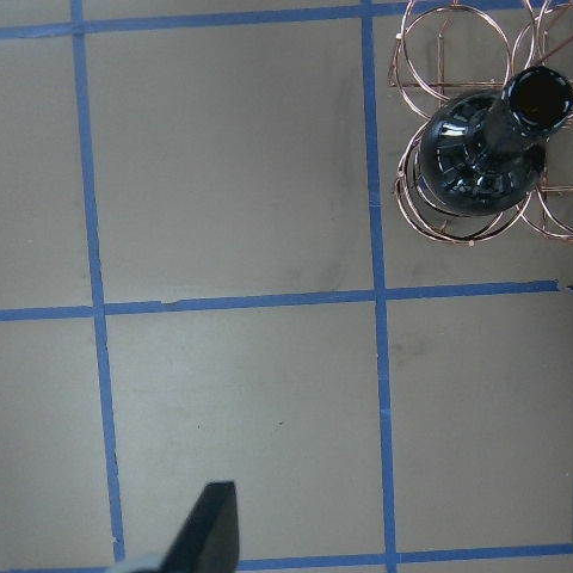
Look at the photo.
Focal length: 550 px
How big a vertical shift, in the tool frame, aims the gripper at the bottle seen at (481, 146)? 11.7 cm up
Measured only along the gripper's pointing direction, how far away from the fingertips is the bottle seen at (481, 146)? Approximately 12.5 cm
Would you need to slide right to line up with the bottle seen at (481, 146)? Yes
